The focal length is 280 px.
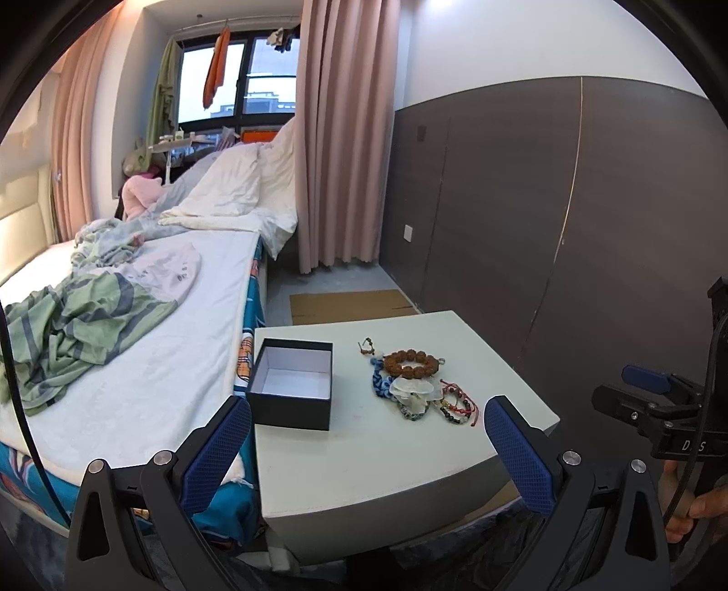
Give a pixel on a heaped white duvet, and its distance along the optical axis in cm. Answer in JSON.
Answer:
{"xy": [237, 191], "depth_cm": 141.4}

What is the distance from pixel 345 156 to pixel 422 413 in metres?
1.676

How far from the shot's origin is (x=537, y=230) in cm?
74.1

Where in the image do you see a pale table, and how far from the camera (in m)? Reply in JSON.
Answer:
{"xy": [364, 459], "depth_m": 0.304}

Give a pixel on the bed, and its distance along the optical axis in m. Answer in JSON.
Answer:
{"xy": [149, 354], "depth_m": 0.394}

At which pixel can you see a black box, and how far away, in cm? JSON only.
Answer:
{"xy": [291, 386], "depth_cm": 39.3}

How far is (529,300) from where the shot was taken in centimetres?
81.0

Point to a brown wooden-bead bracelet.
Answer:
[412,363]

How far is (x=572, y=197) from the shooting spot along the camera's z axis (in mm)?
585

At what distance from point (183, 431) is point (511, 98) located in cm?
127.9

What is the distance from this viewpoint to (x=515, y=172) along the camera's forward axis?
2.565 ft

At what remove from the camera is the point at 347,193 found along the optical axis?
1.717 meters

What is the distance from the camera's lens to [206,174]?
1.414m

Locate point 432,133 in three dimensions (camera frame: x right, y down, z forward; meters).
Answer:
(0.353, -0.967, 1.224)

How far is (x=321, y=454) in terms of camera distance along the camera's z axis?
30.3cm

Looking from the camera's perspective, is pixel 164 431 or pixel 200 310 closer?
pixel 164 431

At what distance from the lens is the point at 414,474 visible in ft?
0.940

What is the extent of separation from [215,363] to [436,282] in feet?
3.839

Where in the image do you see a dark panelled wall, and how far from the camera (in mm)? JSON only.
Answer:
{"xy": [569, 217], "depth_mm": 613}

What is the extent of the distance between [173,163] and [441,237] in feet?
6.978

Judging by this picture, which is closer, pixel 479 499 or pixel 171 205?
pixel 479 499

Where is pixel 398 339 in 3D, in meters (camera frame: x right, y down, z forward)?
(0.063, 0.045, 0.534)

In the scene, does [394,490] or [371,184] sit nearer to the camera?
[394,490]
